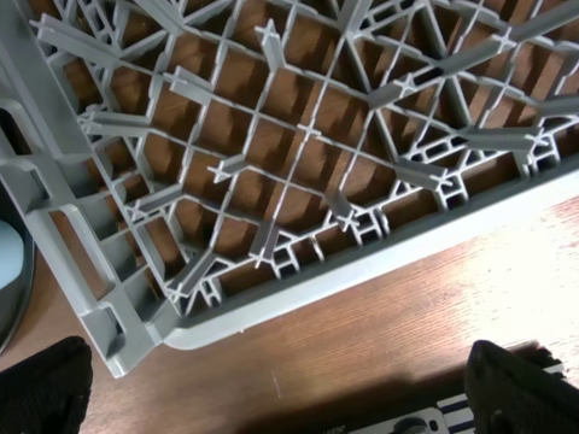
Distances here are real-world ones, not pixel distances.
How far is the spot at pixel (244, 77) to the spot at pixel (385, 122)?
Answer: 110 millimeters
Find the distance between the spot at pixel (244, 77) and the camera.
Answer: 292 millimeters
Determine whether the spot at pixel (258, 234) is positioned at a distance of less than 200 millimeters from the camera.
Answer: No
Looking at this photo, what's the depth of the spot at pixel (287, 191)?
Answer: 308 millimeters
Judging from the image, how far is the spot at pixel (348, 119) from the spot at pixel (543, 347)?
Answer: 252 millimeters
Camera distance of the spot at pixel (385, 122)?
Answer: 286 millimeters
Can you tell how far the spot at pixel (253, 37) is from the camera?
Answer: 283 millimeters
